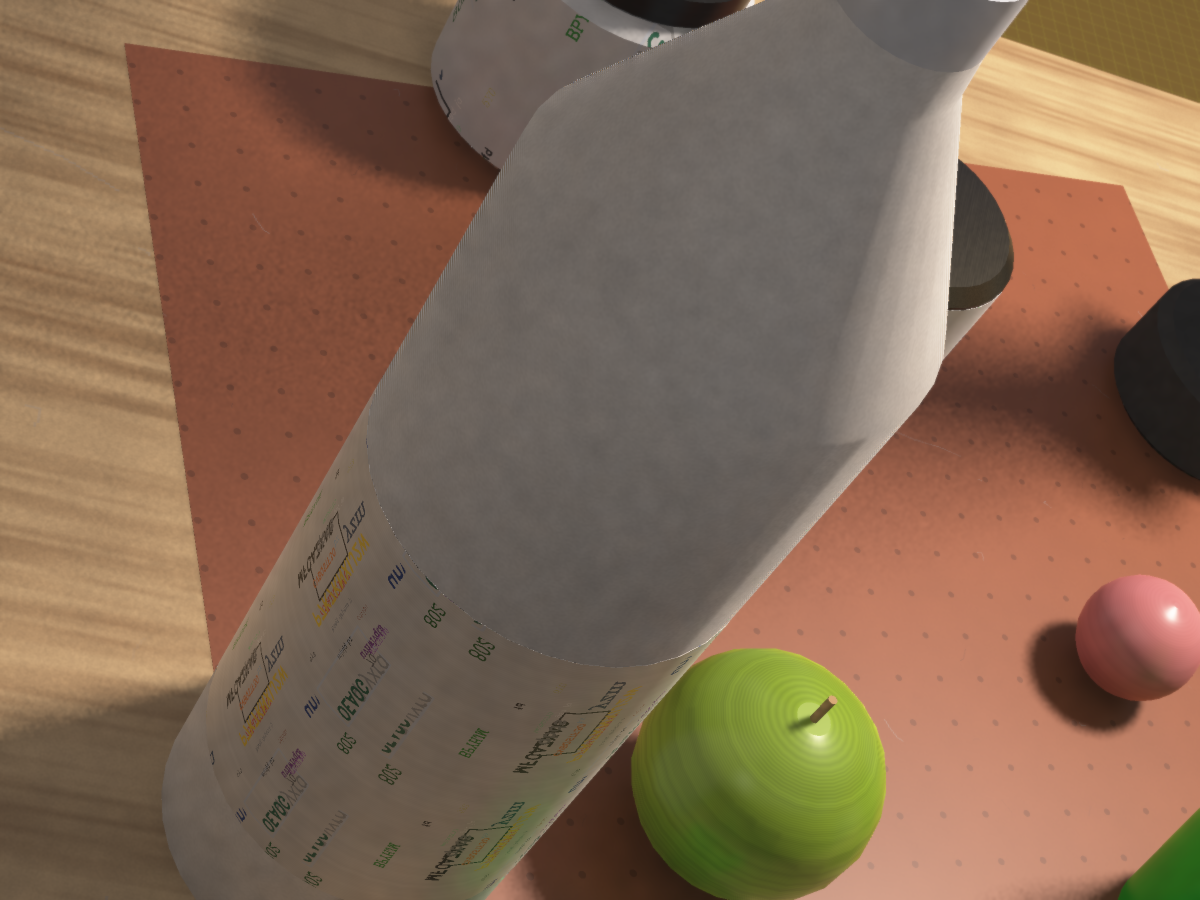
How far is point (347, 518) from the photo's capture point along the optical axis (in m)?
0.455

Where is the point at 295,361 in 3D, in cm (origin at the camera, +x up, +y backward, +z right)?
(2.6, -66.0, -8.9)

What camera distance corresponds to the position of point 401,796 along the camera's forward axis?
0.483m

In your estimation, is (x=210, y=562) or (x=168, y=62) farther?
(x=168, y=62)

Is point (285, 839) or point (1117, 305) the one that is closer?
point (285, 839)

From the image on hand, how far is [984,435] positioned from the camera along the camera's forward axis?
768 millimetres

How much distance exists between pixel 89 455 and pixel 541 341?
0.257 meters

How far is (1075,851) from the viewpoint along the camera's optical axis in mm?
676

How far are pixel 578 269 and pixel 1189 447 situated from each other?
459mm

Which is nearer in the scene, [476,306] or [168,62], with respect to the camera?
[476,306]

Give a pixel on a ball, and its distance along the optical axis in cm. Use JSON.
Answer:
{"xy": [1139, 637], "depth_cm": 69.2}

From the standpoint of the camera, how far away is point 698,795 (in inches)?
22.53

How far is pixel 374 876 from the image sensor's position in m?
0.509

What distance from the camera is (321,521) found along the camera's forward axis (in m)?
0.469

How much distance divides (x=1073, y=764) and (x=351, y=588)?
31.8 cm

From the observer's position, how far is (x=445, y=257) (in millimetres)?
710

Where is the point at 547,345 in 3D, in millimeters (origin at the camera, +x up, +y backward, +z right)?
(18, -388, -9)

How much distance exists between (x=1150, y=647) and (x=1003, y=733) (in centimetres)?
5.3
